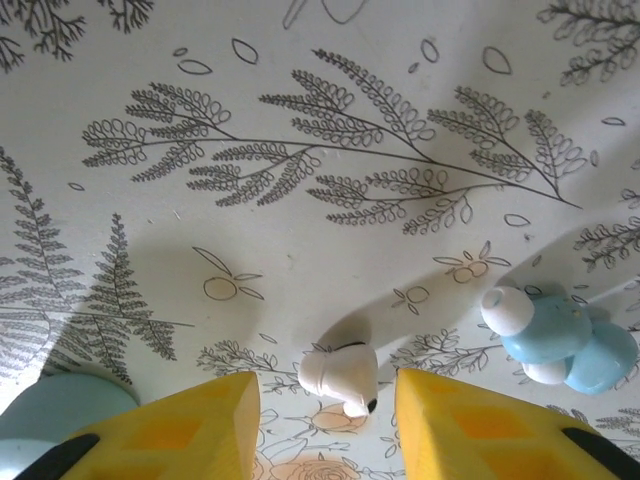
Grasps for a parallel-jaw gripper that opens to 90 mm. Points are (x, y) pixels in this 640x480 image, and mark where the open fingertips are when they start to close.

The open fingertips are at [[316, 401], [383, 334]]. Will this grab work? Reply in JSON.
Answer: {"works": true}

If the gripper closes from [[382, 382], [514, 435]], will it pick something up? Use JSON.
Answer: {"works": false, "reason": "misses"}

